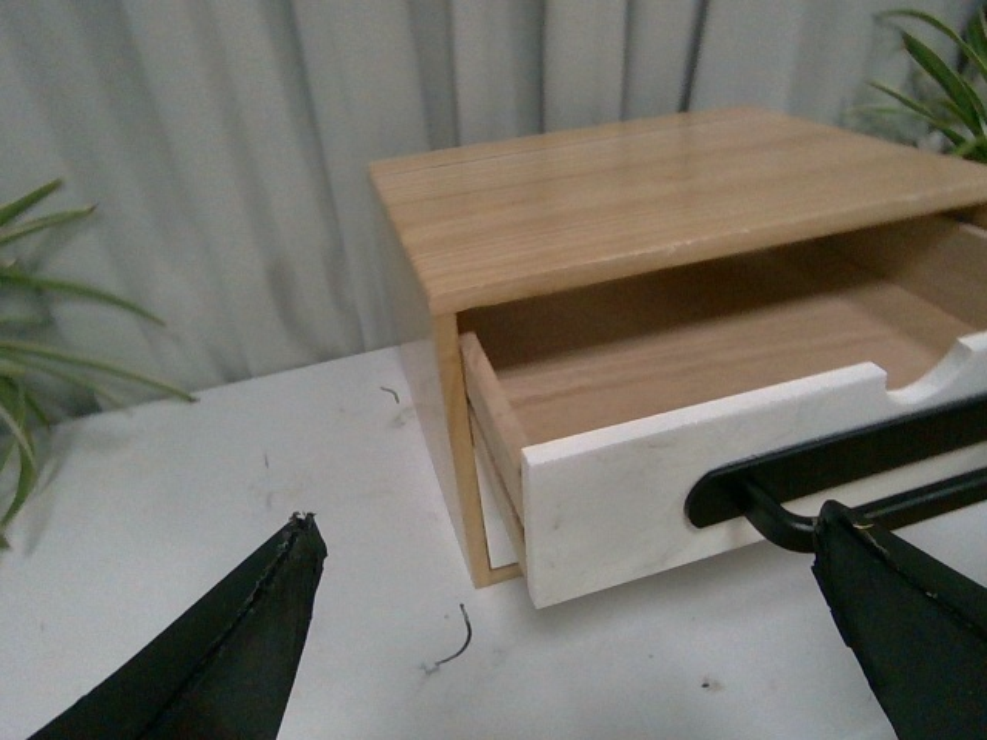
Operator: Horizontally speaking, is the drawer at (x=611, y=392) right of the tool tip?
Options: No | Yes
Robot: Yes
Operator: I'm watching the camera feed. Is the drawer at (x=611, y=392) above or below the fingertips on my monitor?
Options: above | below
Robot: above
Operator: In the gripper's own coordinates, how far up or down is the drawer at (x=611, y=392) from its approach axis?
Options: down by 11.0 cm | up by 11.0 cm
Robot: down by 11.0 cm
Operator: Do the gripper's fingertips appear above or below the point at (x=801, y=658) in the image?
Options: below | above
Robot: above
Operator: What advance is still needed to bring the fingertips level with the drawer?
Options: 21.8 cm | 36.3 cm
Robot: 21.8 cm
